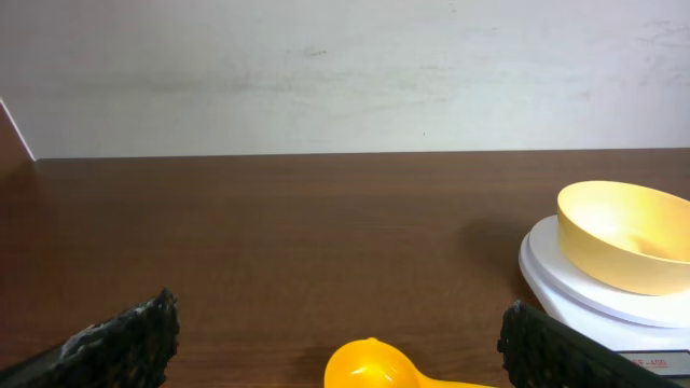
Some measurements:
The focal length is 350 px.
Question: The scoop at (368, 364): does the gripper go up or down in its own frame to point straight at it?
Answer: For pointing at the scoop at (368, 364), the required vertical shift in the gripper's frame is down.

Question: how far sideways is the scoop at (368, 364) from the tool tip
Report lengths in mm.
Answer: Roughly 16 mm to the right for the scoop at (368, 364).

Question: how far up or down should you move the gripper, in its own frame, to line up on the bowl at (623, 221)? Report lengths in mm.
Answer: The up/down offset of the bowl at (623, 221) from the tool axis, in the gripper's own frame, is 100 mm down.

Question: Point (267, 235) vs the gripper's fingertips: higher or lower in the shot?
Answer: Point (267, 235) is higher in the shot.

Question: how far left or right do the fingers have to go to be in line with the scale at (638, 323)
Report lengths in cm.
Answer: That's 22.7 cm to the right.

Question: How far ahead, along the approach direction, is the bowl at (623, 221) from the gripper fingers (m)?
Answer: 0.222 m along the approach axis.

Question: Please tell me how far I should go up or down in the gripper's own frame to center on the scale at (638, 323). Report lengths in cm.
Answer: The TCP, moving up or down in the gripper's own frame to center on the scale at (638, 323), needs to go 13.6 cm down.

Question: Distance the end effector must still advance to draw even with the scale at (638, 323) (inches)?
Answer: 5.0 in in the pointing direction.

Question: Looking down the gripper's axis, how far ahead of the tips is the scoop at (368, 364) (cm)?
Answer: The scoop at (368, 364): 9.7 cm.

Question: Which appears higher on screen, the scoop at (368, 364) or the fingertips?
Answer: The fingertips are higher in the picture.

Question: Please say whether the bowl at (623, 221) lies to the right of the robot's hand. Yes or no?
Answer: yes

